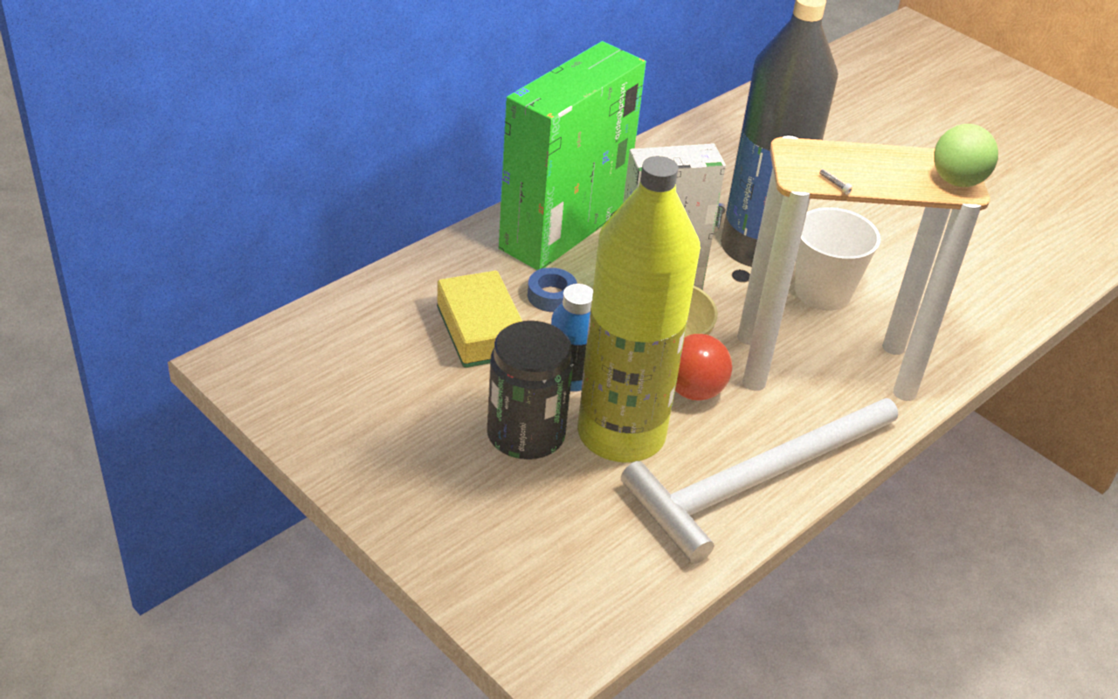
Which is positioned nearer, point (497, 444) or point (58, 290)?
point (497, 444)

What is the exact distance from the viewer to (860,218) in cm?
147.3

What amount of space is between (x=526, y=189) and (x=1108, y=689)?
1.113 metres

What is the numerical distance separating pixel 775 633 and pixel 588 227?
2.316 ft

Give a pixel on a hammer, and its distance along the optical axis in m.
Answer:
(742, 476), 1.255 m

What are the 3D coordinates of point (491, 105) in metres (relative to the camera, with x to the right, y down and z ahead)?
(-0.090, -0.324, 1.791)

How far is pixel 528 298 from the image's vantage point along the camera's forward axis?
1456 mm

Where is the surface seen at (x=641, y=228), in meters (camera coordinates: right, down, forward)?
(0.069, -0.101, 1.127)

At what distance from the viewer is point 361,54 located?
157.9 cm

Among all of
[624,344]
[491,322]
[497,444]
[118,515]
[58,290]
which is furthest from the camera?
[58,290]

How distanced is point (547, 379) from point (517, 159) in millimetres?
313

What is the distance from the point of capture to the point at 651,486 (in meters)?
1.234

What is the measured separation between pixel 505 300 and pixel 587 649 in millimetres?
414

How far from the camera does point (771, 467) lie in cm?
127.0

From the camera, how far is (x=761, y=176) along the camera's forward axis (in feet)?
4.762

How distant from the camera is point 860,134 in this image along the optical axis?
5.754ft

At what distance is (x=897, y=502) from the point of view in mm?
2106

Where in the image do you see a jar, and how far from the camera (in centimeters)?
[529,390], 121.5 centimeters

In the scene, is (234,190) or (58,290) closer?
(234,190)
